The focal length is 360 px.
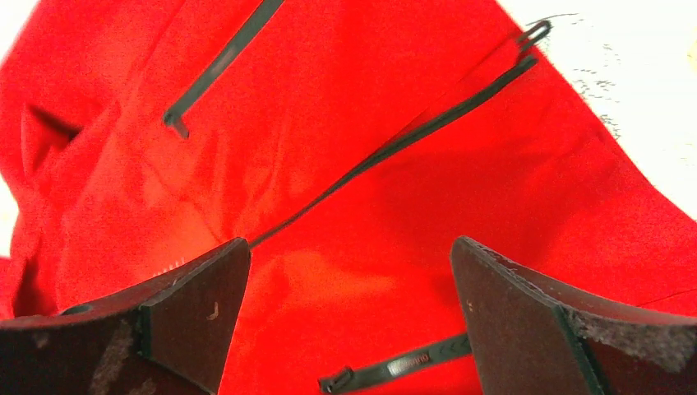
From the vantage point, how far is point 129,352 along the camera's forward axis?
7.0 centimetres

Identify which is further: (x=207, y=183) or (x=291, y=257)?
(x=207, y=183)

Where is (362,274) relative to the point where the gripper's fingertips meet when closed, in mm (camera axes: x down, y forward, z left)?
(36, 115, -8)

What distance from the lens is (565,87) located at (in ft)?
0.688

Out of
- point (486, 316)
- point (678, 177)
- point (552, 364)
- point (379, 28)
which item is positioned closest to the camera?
point (552, 364)

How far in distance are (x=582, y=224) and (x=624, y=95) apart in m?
0.077

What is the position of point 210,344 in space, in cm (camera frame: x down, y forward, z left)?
(4.4, 10.8, 4.3)

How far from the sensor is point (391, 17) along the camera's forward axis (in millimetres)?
245

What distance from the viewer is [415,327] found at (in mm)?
250

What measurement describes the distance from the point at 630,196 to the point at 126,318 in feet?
0.753

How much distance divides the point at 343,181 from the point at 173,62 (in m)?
0.206

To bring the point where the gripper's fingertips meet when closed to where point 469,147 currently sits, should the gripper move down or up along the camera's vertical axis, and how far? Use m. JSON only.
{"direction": "up", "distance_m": 0.053}

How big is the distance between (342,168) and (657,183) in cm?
19.1

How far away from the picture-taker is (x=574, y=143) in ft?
0.665

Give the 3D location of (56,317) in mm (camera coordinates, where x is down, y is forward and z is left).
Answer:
(22, 68, 57)

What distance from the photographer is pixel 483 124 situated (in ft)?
0.742

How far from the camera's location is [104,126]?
365mm

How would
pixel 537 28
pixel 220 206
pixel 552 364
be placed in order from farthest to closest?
pixel 220 206 > pixel 537 28 > pixel 552 364

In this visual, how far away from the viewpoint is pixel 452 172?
0.232 m

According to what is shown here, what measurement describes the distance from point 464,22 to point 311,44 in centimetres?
11.4

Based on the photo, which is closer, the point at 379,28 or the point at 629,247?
the point at 629,247

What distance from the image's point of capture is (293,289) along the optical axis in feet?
0.938

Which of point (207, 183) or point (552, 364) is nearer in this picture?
point (552, 364)

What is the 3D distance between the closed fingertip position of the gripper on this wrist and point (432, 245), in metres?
0.103

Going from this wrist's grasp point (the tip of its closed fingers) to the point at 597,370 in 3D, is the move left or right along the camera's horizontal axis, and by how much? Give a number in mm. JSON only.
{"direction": "right", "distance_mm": 44}

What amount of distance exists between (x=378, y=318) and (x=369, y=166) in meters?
0.112

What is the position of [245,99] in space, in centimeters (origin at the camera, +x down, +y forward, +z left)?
(-8.7, 30.4, 9.1)
